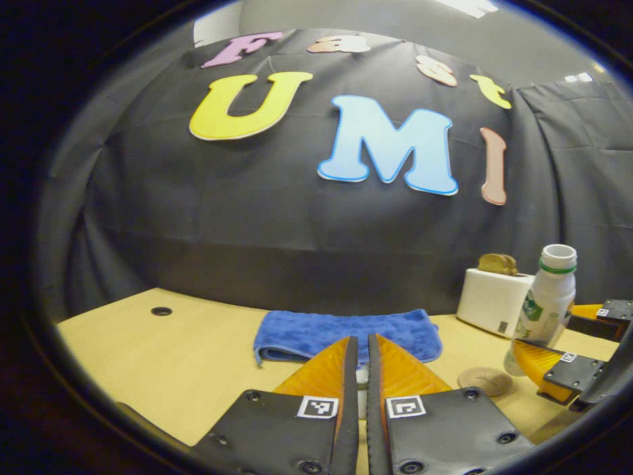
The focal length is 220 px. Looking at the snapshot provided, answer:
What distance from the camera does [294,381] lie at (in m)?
0.082

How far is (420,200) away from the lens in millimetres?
510

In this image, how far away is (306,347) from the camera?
328 mm

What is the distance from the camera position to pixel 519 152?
0.462 meters

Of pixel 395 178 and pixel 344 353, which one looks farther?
pixel 395 178

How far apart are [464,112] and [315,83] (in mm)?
525

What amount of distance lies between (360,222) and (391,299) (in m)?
0.245

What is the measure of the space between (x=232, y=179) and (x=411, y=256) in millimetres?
521

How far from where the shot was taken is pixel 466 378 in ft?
0.676

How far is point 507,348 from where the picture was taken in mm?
256

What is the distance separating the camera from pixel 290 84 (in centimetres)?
51.7

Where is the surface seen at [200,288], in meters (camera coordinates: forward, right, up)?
(0.540, -0.337, -0.157)

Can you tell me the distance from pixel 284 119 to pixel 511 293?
0.776 m

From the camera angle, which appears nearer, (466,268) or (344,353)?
(344,353)

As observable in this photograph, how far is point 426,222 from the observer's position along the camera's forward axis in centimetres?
51.0

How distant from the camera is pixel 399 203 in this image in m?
0.515

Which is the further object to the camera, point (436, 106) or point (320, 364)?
point (436, 106)

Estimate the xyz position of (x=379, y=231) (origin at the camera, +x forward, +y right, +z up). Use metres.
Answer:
(0.520, 0.156, 0.017)

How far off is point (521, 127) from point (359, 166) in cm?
77.6

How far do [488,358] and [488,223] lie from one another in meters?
0.442

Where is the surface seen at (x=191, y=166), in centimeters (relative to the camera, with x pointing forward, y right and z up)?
(50.1, -36.0, 22.0)
